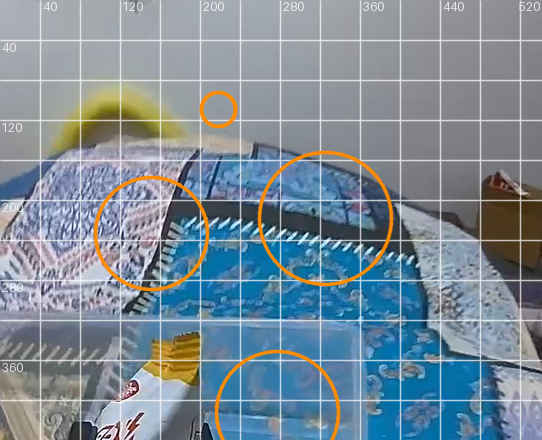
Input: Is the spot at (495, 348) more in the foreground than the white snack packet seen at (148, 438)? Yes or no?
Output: No
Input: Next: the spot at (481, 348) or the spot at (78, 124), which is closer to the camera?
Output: the spot at (481, 348)
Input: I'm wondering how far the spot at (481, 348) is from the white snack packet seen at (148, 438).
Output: About 31.0 centimetres, straight-line.
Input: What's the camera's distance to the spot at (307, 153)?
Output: About 132.9 centimetres.
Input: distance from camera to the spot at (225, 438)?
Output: I'd estimate 23.9 centimetres.
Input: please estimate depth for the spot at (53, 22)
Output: The depth is 109.8 centimetres.
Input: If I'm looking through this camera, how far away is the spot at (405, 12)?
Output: I'd estimate 115.0 centimetres.
